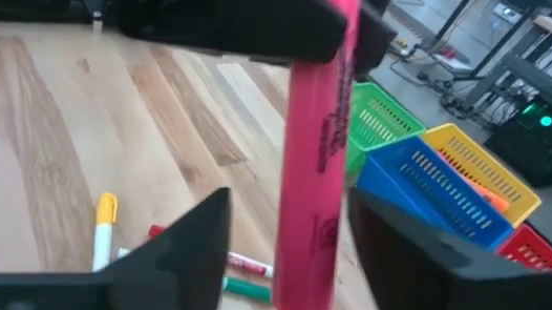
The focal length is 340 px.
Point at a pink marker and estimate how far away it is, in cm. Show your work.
Location: (317, 129)
Endpoints: (286, 131), (346, 136)
Span in pixels = √((346 - 286)² + (136 - 131)²) = 60 px
True span ≈ 1.6 cm
Depth = focal length × true span / span in pixels = 340 × 1.6 / 60 = 9.1 cm
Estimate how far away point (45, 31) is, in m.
0.438
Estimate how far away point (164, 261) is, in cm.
6.2
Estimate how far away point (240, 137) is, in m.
0.422
